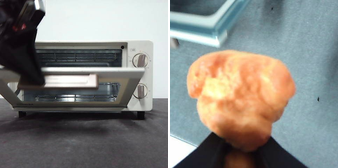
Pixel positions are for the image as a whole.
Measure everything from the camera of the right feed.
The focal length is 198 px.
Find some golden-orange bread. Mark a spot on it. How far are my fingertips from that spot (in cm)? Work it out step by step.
Where the fingertips would meet: at (239, 124), depth ≈ 12.3 cm
Golden-orange bread: at (239, 95), depth ≈ 8.6 cm
Forward = object depth - fingertip depth = 8.6 - 12.3 = -3.7 cm
Right of the fingertips ≈ -0.1 cm
Down from the fingertips ≈ -2.1 cm
Distance = sqrt(forward^2 + right^2 + down^2) = sqrt((-3.7)^2 + (-0.1)^2 + (-2.1)^2) = 4.3 cm
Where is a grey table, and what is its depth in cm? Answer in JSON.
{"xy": [323, 59], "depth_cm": 29.1}
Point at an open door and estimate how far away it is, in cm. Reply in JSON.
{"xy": [182, 29], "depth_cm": 21.8}
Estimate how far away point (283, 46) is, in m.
0.315
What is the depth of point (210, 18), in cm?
22.2
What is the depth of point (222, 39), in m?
0.210
